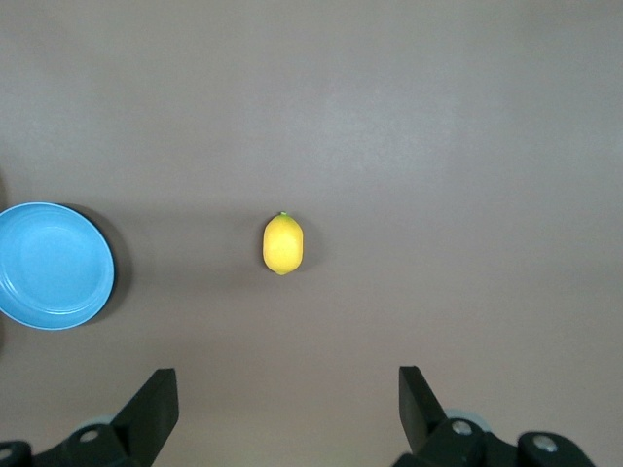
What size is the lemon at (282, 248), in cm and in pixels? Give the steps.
Physical span ≈ 9.1 cm
Opposite edges: (281, 274), (284, 212)
Span in pixels = √((284 − 281)² + (274 − 212)²) = 62 px
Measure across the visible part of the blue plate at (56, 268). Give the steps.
Physical span ≈ 19.7 cm
Opposite edges: (56, 204), (56, 329)
Span in pixels = 329 − 204 = 125 px
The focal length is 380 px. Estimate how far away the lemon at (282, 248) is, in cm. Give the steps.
Depth = focal length × physical span ÷ span in pixels = 380 × 9.1 ÷ 62 = 55.8 cm
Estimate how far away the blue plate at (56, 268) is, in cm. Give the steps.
Depth = focal length × physical span ÷ span in pixels = 380 × 19.7 ÷ 125 = 59.9 cm
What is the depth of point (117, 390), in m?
0.626
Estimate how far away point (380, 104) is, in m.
0.559
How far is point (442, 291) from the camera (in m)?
0.613
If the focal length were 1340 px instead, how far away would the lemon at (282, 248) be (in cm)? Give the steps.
Depth = focal length × physical span ÷ span in pixels = 1340 × 9.1 ÷ 62 = 196.7 cm
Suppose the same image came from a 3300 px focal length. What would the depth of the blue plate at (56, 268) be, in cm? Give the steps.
Depth = focal length × physical span ÷ span in pixels = 3300 × 19.7 ÷ 125 = 520.1 cm
